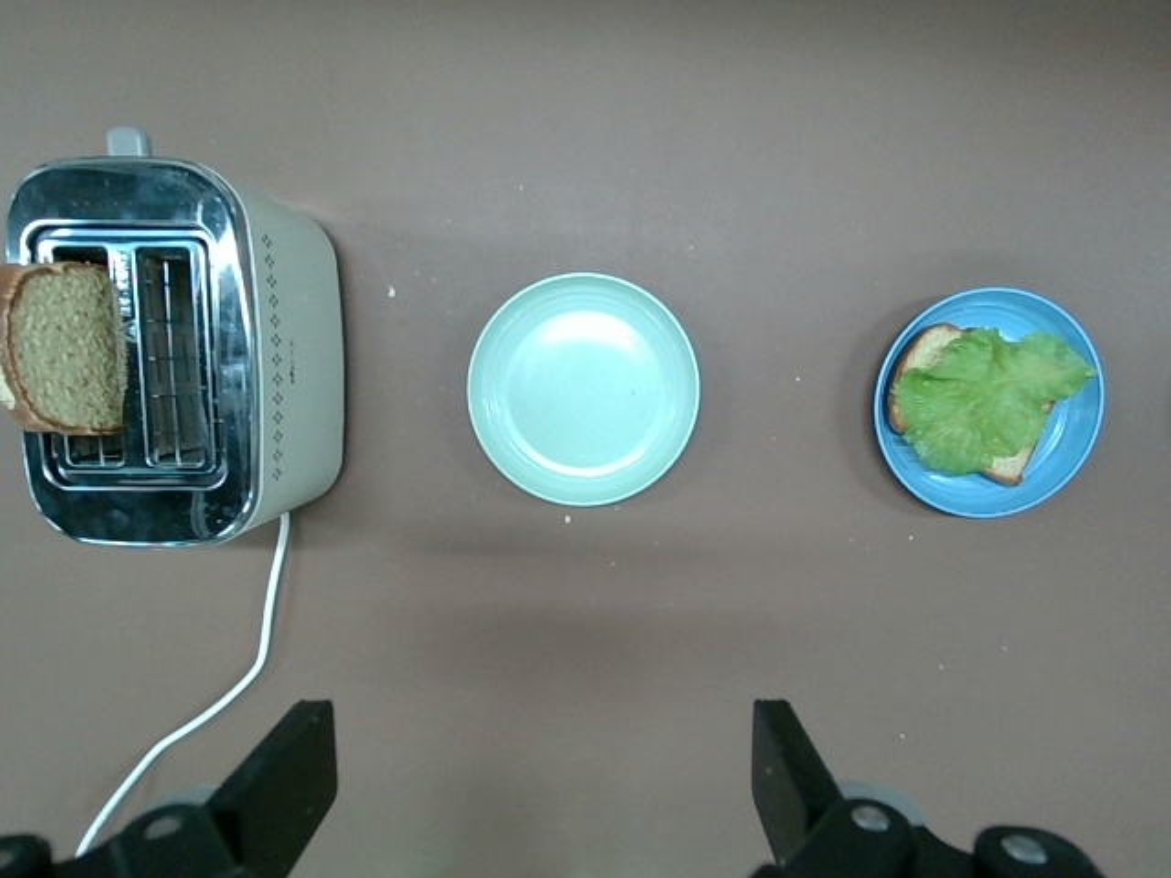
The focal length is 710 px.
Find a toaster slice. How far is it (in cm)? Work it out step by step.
Position in the image: (64, 344)
Edge pixels: (64, 262), (64, 434)
Size in pixels = 434 - 262 = 172 px
Physical size ≈ 10.6 cm
Depth = focal length · physical size / size in pixels = 710 · 10.6 / 172 = 43.8 cm
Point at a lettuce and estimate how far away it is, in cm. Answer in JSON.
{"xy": [981, 388], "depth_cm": 59.2}
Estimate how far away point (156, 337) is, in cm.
45.6
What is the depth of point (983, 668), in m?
0.657
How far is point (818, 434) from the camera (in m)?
0.633
